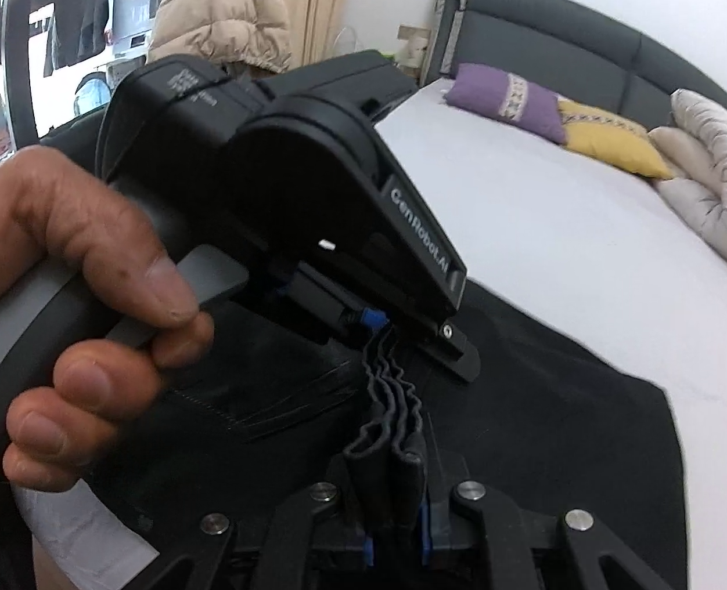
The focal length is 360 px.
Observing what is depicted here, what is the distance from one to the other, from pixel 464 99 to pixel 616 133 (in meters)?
0.531

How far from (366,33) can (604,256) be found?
189.5 cm

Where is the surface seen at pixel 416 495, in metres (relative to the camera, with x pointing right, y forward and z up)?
(0.011, 0.070, -0.045)

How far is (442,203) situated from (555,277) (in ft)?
0.594

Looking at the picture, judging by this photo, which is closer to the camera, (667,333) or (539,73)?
(667,333)

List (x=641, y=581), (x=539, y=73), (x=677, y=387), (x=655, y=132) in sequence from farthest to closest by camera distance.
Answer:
(x=539, y=73) > (x=655, y=132) > (x=677, y=387) > (x=641, y=581)

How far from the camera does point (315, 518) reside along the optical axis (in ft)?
0.227

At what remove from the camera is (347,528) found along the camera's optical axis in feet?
0.225

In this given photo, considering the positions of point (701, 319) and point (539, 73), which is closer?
point (701, 319)

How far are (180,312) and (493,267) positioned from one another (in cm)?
35.6

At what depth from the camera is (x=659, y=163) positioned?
817mm

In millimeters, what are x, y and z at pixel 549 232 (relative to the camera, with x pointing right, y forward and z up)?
(270, 471, 97)

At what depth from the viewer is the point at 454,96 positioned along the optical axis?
993 millimetres

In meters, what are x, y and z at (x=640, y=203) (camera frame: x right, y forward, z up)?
(0.715, 0.711, 0.259)

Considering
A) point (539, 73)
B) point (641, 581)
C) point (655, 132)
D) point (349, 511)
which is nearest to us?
point (641, 581)

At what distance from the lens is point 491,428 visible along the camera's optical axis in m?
0.188

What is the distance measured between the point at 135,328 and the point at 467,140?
0.805 m

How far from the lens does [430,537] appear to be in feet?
0.208

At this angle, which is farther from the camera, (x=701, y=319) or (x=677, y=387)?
(x=701, y=319)

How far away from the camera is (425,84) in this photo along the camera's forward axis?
1.643 meters

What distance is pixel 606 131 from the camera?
0.892 metres

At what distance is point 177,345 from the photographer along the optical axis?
0.277 ft
